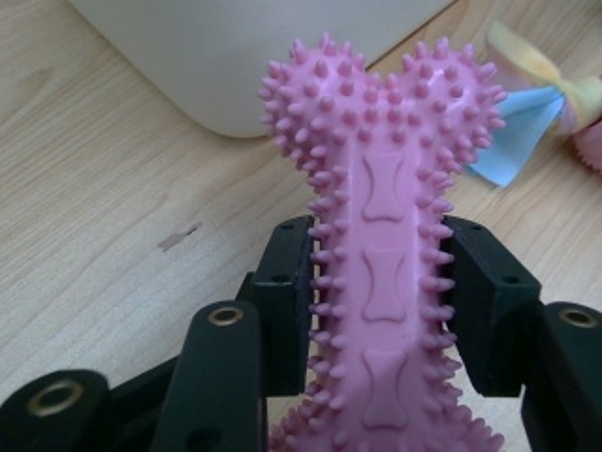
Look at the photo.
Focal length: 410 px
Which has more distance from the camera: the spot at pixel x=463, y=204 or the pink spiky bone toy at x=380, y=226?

the spot at pixel x=463, y=204

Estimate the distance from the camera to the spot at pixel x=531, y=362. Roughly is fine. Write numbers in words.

three inches

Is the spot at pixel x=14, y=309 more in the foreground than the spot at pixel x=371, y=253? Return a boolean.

false

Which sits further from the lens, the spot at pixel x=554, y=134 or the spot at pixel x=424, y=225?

the spot at pixel x=554, y=134

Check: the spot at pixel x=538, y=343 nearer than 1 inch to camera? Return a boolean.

false

